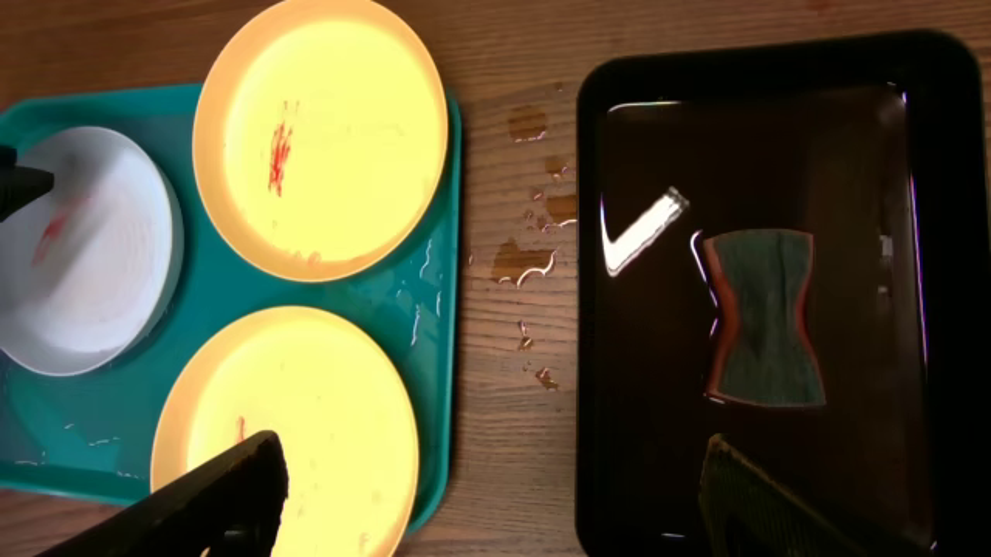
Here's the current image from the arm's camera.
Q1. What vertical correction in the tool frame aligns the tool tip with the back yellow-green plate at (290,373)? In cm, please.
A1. The gripper should go 12.7 cm down.

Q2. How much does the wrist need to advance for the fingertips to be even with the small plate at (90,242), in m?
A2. Approximately 0.291 m.

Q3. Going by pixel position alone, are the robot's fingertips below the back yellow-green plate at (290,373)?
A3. Yes.

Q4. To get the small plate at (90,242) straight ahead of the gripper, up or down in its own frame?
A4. The gripper should go down.

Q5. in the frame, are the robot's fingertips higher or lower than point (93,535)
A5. The robot's fingertips are higher in the frame.

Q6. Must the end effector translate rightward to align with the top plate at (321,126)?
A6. no

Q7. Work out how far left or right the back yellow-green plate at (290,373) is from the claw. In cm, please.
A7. Close to 13.5 cm left.

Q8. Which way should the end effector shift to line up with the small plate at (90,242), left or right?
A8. I'd say left.

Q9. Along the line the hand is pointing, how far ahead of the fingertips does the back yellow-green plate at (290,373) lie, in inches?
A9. Around 8.0 in to go.

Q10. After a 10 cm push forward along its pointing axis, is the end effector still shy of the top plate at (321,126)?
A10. yes

